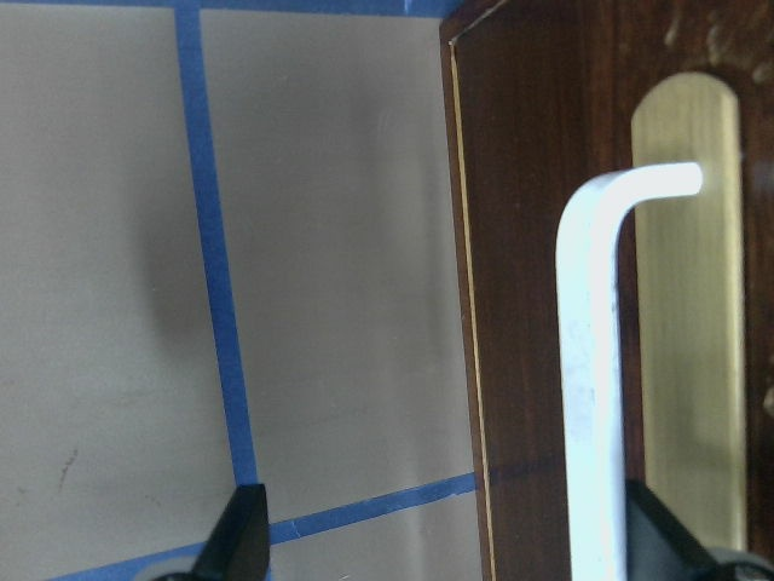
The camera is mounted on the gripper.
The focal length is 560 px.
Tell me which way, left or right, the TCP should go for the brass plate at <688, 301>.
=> Right
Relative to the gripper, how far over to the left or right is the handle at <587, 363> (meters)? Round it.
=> Right: 0.04 meters
